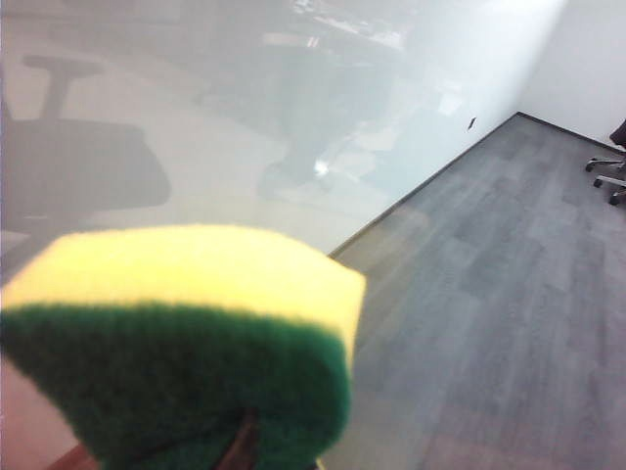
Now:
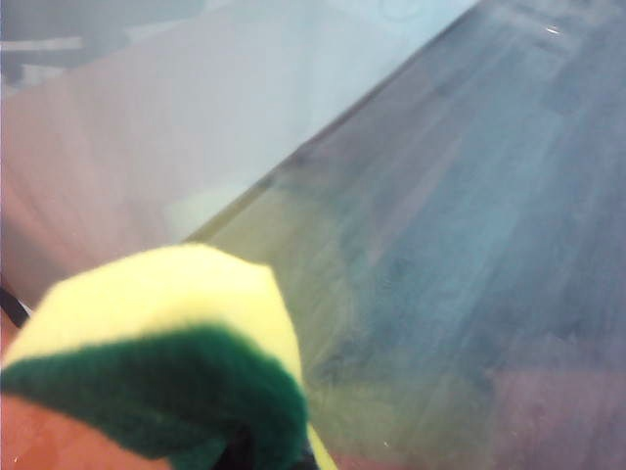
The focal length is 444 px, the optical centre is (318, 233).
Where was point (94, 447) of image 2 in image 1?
out of view
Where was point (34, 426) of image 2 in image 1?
out of view
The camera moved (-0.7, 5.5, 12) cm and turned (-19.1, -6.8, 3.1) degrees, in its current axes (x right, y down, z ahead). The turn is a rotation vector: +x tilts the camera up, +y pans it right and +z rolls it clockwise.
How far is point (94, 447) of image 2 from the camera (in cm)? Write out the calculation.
In image 1: out of view, so can't triangulate
Depth ~ 24.0 cm
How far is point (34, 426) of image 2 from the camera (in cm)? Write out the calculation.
In image 1: out of view, so can't triangulate
Depth ~ 24.1 cm
